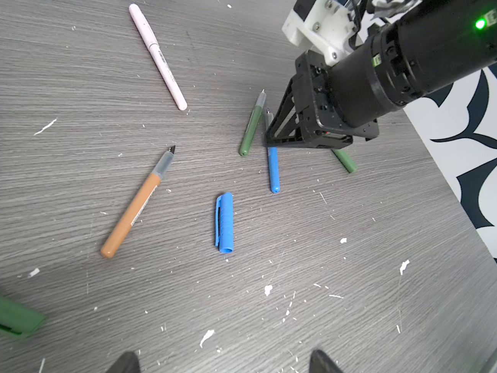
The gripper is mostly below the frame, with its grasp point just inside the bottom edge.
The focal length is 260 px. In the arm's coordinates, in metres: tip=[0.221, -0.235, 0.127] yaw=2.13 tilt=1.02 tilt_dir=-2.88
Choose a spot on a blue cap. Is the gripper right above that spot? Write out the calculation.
Blue cap: at (225, 208)
Where the gripper would land: (151, 366)
Offset right in the image: about 0.054 m
Offset up in the image: about 0.129 m
Image right, in the arm's axes = (cos(yaw), sin(yaw)) = (cos(2.13), sin(2.13)) = (-0.531, 0.848)
Image up, in the arm's axes = (-sin(yaw), cos(yaw)) = (-0.848, -0.531)
Move = offset right * image right + offset up * image up = 0.054 * (-0.531, 0.848) + 0.129 * (-0.848, -0.531) = (-0.138, -0.023) m
Goal = tip + move = (0.221, -0.235) + (-0.138, -0.023) = (0.083, -0.258) m
Distance to move = sqrt((-0.138)^2 + (-0.023)^2) = 0.140 m
Lined up (within 0.02 m)? 0.140 >= 0.02, so no
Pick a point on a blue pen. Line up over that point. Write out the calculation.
Blue pen: at (271, 152)
Where the gripper would land: (151, 366)
Offset right in the image: about 0.117 m
Offset up in the image: about 0.217 m
Image right, in the arm's axes = (cos(yaw), sin(yaw)) = (cos(2.13), sin(2.13)) = (-0.531, 0.848)
Image up, in the arm's axes = (-sin(yaw), cos(yaw)) = (-0.848, -0.531)
Move = offset right * image right + offset up * image up = 0.117 * (-0.531, 0.848) + 0.217 * (-0.848, -0.531) = (-0.246, -0.016) m
Goal = tip + move = (0.221, -0.235) + (-0.246, -0.016) = (-0.025, -0.251) m
Distance to move = sqrt((-0.246)^2 + (-0.016)^2) = 0.247 m
Lined up before the move (within 0.02 m)? 0.247 >= 0.02, so no
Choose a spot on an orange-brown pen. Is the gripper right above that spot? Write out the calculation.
Orange-brown pen: at (123, 227)
Where the gripper would land: (151, 366)
Offset right in the image: about -0.037 m
Offset up in the image: about 0.092 m
Image right, in the arm's axes = (cos(yaw), sin(yaw)) = (cos(2.13), sin(2.13)) = (-0.531, 0.848)
Image up, in the arm's axes = (-sin(yaw), cos(yaw)) = (-0.848, -0.531)
Move = offset right * image right + offset up * image up = -0.037 * (-0.531, 0.848) + 0.092 * (-0.848, -0.531) = (-0.058, -0.080) m
Goal = tip + move = (0.221, -0.235) + (-0.058, -0.080) = (0.163, -0.315) m
Distance to move = sqrt((-0.058)^2 + (-0.080)^2) = 0.099 m
Lined up (within 0.02 m)? 0.099 >= 0.02, so no
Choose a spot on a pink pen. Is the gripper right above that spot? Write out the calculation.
Pink pen: at (148, 37)
Where the gripper would land: (151, 366)
Offset right in the image: about -0.046 m
Offset up in the image: about 0.318 m
Image right, in the arm's axes = (cos(yaw), sin(yaw)) = (cos(2.13), sin(2.13)) = (-0.531, 0.848)
Image up, in the arm's axes = (-sin(yaw), cos(yaw)) = (-0.848, -0.531)
Move = offset right * image right + offset up * image up = -0.046 * (-0.531, 0.848) + 0.318 * (-0.848, -0.531) = (-0.245, -0.208) m
Goal = tip + move = (0.221, -0.235) + (-0.245, -0.208) = (-0.024, -0.443) m
Distance to move = sqrt((-0.245)^2 + (-0.208)^2) = 0.321 m
Lined up (within 0.02 m)? 0.321 >= 0.02, so no
